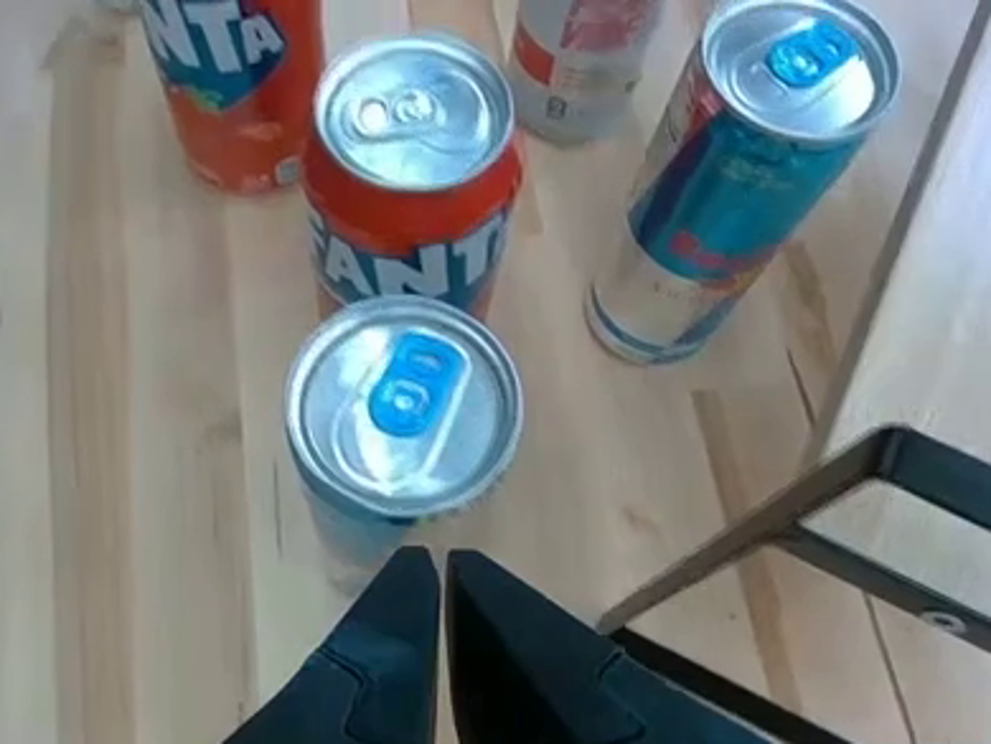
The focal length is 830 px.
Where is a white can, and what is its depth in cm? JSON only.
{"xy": [400, 389], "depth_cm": 18.3}
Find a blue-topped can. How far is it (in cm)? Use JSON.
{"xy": [791, 79], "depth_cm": 21.3}
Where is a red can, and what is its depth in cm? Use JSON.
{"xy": [412, 163], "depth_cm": 21.7}
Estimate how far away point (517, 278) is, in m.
0.345
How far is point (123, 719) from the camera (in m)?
0.285
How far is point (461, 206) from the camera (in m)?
0.221
